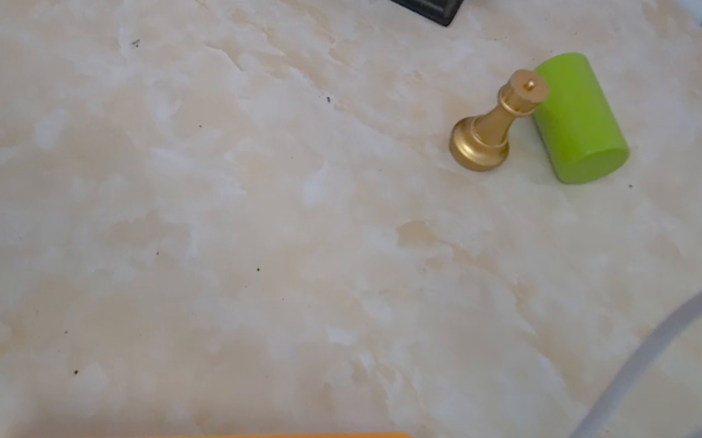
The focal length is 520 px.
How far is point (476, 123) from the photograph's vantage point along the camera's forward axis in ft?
0.95

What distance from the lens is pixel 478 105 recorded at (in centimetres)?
32.4

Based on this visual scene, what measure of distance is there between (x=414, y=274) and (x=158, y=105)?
0.15m

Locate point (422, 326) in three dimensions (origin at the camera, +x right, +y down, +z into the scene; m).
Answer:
(0.029, 0.045, 0.245)

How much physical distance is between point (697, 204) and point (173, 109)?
10.84 inches

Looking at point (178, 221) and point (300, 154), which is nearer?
point (178, 221)

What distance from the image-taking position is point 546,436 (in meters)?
0.24

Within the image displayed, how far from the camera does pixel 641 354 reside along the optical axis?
0.27 m

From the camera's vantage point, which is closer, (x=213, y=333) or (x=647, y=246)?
(x=213, y=333)

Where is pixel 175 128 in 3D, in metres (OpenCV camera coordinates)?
(-0.089, -0.044, 0.254)

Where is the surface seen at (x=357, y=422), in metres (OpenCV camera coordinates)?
(0.002, 0.077, 0.214)

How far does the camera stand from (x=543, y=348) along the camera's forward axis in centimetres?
26.1

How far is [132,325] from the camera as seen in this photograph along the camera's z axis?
0.20 m

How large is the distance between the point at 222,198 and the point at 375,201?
0.249ft

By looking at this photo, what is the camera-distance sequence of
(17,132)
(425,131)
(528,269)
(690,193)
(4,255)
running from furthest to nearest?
(690,193) → (425,131) → (528,269) → (17,132) → (4,255)

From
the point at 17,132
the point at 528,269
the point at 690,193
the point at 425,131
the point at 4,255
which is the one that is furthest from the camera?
the point at 690,193

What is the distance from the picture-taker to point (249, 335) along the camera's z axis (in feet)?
0.71

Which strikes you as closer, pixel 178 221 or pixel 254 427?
pixel 254 427

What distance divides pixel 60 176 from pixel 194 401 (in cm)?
12.0

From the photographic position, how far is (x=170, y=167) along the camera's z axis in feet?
0.79

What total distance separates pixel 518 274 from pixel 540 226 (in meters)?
0.03

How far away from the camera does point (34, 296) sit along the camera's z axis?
19.0 centimetres

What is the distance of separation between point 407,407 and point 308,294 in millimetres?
60
